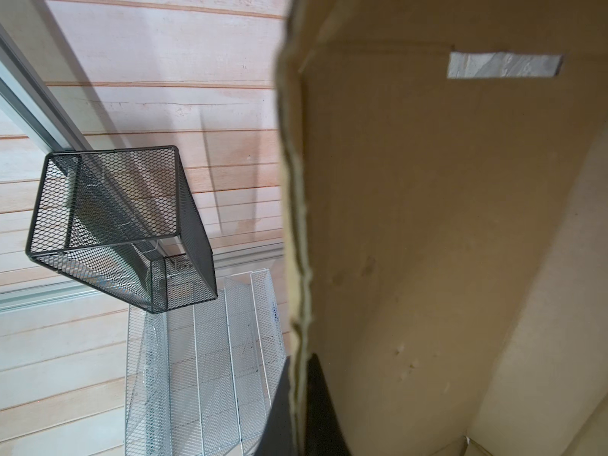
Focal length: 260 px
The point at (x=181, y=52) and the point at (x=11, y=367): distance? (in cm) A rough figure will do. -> 74 centimetres
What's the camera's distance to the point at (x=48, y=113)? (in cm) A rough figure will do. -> 24 centimetres
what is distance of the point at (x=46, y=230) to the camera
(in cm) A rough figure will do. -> 24 centimetres
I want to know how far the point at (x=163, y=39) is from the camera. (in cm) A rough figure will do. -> 25 centimetres
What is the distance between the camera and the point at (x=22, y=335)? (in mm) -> 570 millimetres
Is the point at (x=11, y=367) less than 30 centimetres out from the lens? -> no
